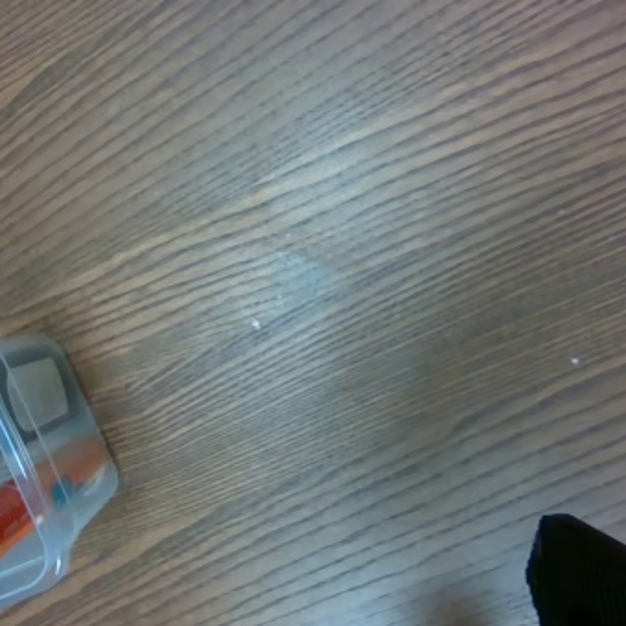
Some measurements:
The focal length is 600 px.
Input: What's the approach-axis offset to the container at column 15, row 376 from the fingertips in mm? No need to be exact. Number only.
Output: 197
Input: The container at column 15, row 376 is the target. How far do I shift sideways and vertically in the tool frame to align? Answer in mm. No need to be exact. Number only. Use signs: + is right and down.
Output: -116, 79
